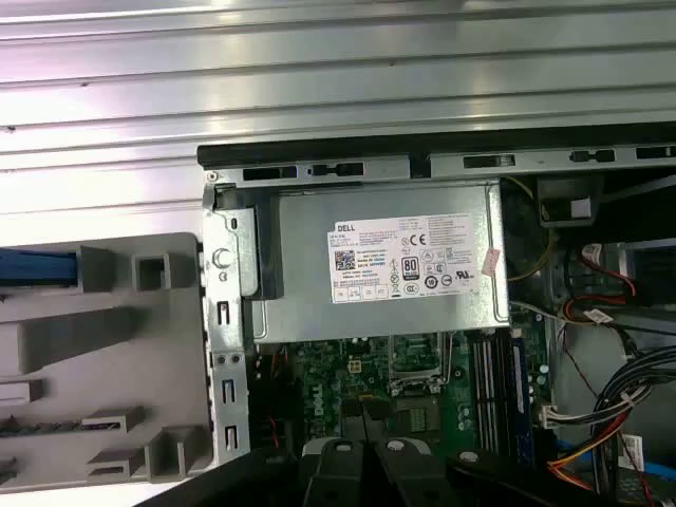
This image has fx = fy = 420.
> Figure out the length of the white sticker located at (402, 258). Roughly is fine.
approximately 8 cm
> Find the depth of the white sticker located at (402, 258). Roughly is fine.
approximately 22 cm
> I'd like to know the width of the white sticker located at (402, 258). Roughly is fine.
approximately 4 cm
